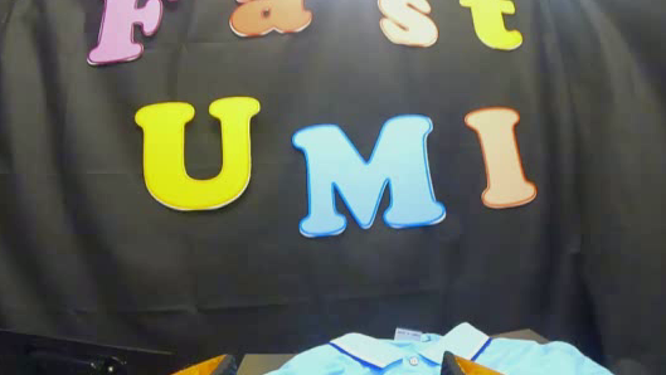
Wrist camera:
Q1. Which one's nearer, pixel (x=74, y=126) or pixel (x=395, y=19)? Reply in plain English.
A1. That's pixel (x=74, y=126).

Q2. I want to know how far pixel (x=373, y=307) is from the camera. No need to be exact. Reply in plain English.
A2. 927 mm.

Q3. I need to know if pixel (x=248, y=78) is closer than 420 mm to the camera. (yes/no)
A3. No.

